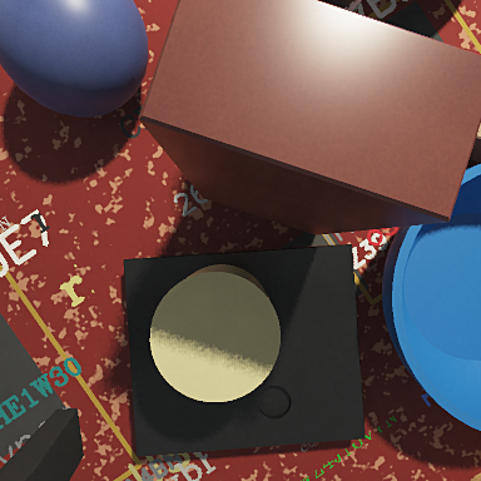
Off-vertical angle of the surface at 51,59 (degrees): 51
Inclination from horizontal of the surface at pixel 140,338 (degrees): 0
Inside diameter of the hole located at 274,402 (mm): 17
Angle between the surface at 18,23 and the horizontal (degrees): 23
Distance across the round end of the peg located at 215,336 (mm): 51
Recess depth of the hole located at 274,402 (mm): 3
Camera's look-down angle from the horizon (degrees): 90
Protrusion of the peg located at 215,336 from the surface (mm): 46
